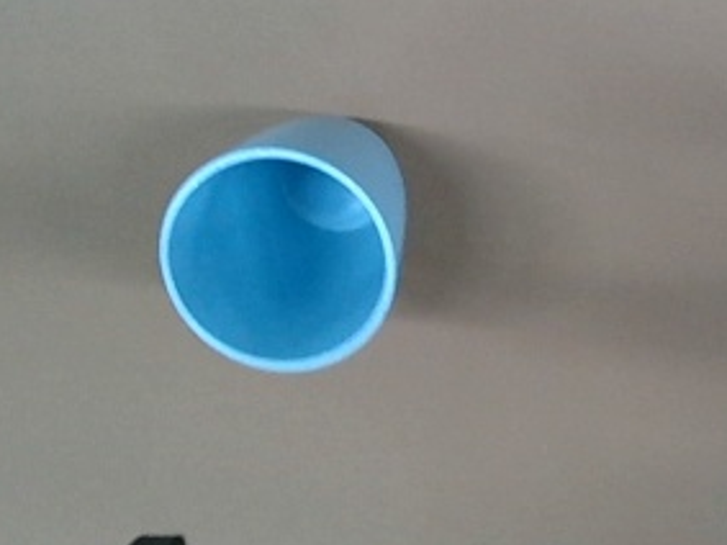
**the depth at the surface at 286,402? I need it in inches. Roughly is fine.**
About 19 inches from the camera.

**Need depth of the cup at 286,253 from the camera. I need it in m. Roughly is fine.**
0.42 meters.

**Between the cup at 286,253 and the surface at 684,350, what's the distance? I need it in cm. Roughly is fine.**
They're about 18 centimeters apart.

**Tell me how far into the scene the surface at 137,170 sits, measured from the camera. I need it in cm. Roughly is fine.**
46 centimeters from the camera.

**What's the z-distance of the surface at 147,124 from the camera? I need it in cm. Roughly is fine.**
Its depth is about 45 centimeters.

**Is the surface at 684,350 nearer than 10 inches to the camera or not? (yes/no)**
no

